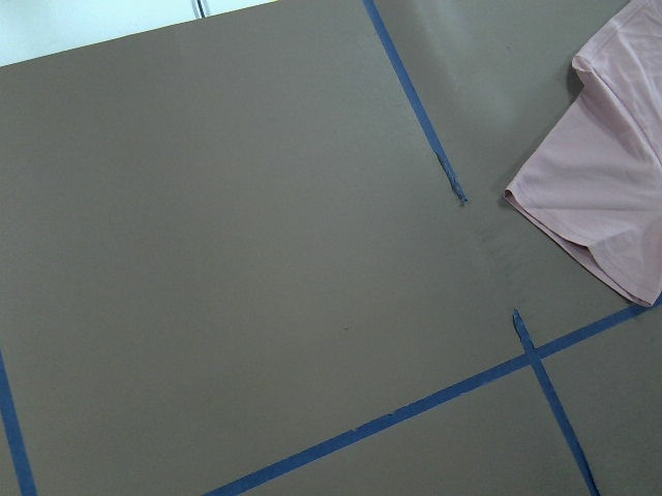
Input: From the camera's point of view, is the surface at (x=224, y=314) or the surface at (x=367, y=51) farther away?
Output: surface at (x=367, y=51)
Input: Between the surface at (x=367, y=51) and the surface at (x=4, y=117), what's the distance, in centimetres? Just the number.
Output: 33.0
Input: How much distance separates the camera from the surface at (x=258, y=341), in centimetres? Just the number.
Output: 38.9
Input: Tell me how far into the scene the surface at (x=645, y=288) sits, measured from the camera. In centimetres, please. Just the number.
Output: 44.4
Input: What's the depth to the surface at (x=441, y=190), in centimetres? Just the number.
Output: 44.4
